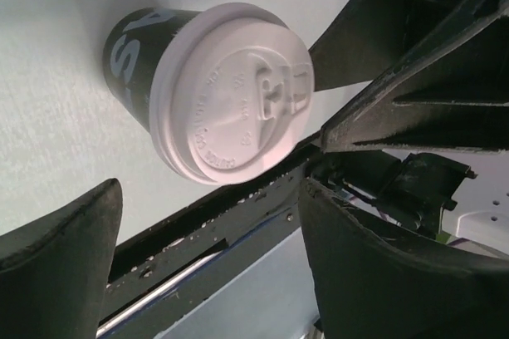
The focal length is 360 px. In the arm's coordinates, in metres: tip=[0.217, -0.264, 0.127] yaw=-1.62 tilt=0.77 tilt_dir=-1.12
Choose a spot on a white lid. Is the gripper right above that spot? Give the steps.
White lid: pixel (238, 104)
Where the gripper would land: (185, 167)
Error right in the picture ≈ 0.030 m
Error up in the picture ≈ 0.023 m
Picture right, in the arm's axes = (cos(yaw), sin(yaw)) = (cos(-1.62), sin(-1.62)) = (-0.049, -0.999)
Picture up, in the arm's axes = (-sin(yaw), cos(yaw)) = (0.999, -0.049)
Move = error right * picture right + error up * picture up = 0.030 * (-0.049, -0.999) + 0.023 * (0.999, -0.049) = (0.022, -0.031) m
Goal = tip + move = (0.217, -0.264) + (0.022, -0.031) = (0.239, -0.295) m
Length of the move = sqrt(0.022^2 + (-0.031)^2) = 0.038 m
Lined up (within 0.02 m)? 0.038 >= 0.02, so no
